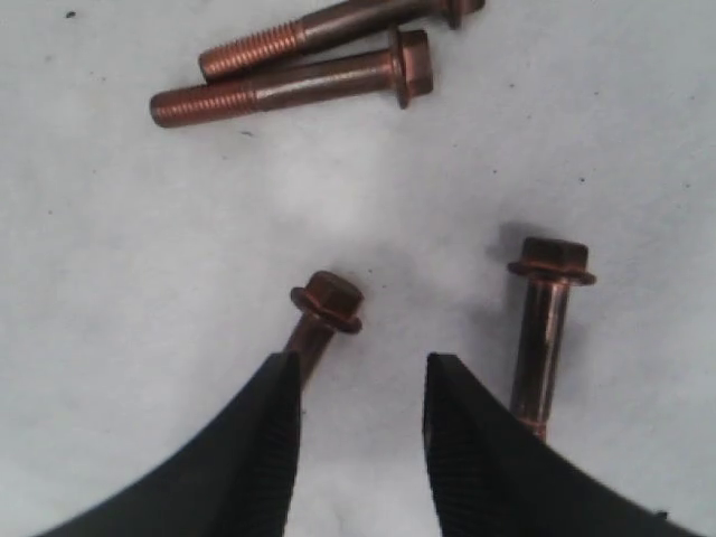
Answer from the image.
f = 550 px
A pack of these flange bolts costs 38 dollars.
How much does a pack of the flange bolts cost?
A pack costs 38 dollars.
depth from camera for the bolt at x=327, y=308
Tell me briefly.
About 13.9 cm from the camera.
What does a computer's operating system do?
It manages the computer's hardware and lets other programs run.
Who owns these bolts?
The photo can't tell me that.
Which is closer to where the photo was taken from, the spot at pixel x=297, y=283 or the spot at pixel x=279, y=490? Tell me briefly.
The spot at pixel x=279, y=490.
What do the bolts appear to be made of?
They appear to be made of metal.
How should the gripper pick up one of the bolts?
Grip it firmly around the shank.
